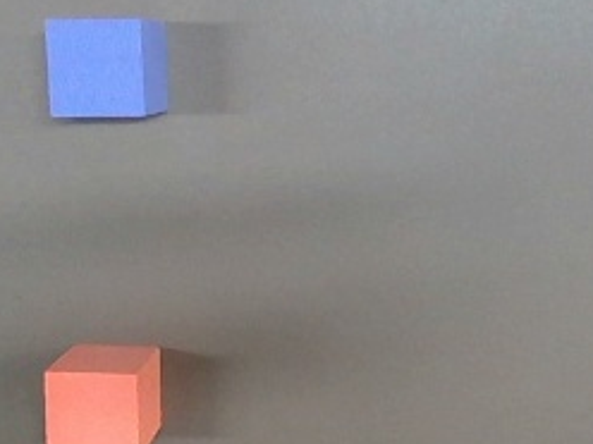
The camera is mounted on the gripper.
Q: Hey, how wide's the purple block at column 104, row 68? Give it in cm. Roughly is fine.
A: Roughly 8 centimetres.
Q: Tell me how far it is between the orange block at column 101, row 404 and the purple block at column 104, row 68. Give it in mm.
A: Somewhere around 219 millimetres.
